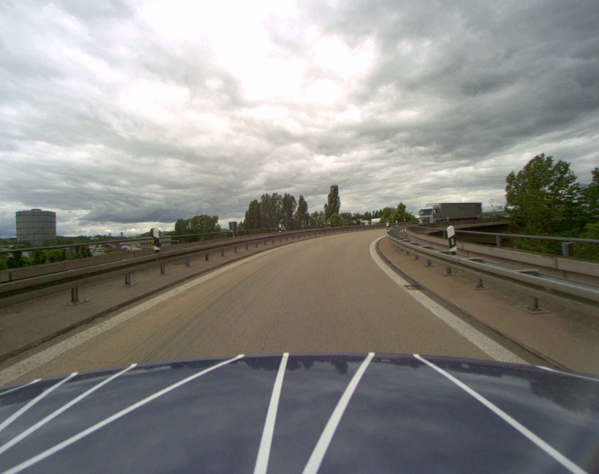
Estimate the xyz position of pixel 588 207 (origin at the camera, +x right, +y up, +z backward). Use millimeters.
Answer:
(47130, 4902, -43921)

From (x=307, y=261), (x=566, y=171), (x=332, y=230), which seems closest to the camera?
(x=307, y=261)

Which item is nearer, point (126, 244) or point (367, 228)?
point (126, 244)

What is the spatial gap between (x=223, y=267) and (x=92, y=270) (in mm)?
3940

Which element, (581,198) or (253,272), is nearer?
(253,272)

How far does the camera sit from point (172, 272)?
8125 mm

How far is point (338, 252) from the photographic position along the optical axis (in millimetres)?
13675

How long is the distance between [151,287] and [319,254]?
8138 mm

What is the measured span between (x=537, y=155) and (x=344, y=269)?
58949 mm

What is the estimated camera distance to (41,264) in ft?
135

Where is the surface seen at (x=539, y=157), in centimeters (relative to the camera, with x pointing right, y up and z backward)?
(4319, 1436, -4753)

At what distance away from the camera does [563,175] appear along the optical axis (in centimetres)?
4660

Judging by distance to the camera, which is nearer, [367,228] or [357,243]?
[357,243]

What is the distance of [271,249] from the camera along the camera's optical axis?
14698mm

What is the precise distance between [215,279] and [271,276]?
1726mm

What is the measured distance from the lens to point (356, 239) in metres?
21.3

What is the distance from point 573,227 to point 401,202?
27.3 meters

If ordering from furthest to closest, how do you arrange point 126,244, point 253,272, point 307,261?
point 307,261 > point 253,272 > point 126,244

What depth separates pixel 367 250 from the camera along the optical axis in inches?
556

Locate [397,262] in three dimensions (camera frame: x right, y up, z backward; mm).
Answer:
(3611, -945, -9729)

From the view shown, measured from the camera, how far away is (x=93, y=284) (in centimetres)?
455

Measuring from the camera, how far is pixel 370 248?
1496 centimetres

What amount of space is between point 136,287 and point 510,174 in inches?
2579
